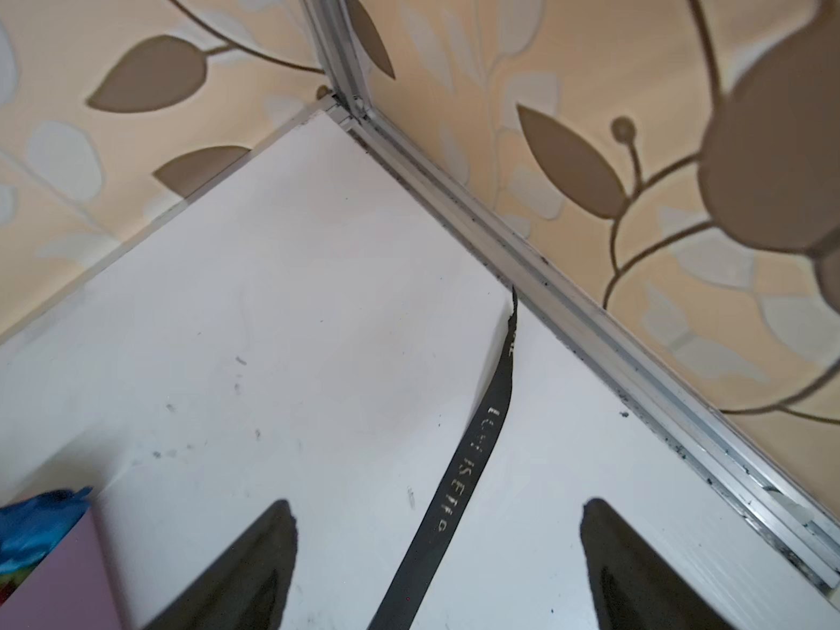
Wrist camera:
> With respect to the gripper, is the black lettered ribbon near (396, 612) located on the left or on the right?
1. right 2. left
2.
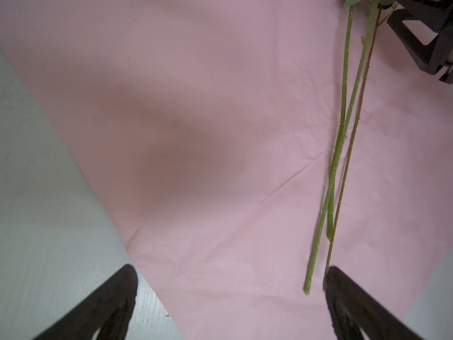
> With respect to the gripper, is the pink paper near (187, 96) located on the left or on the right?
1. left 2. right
1.
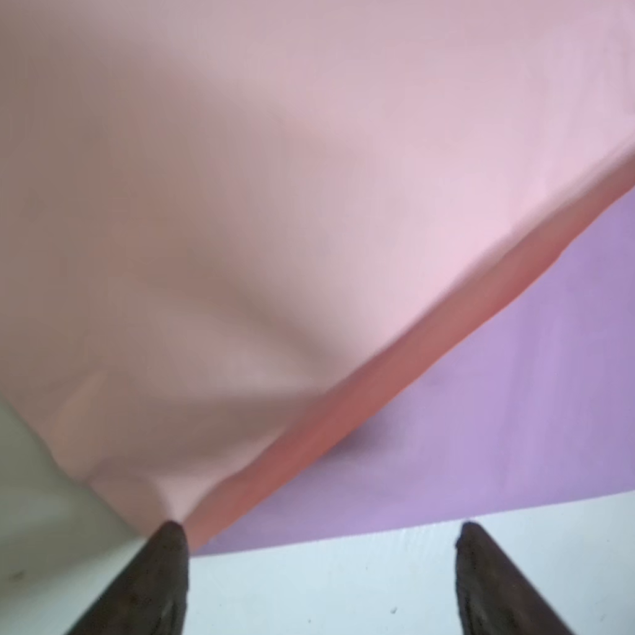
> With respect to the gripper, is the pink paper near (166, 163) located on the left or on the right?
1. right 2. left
2.
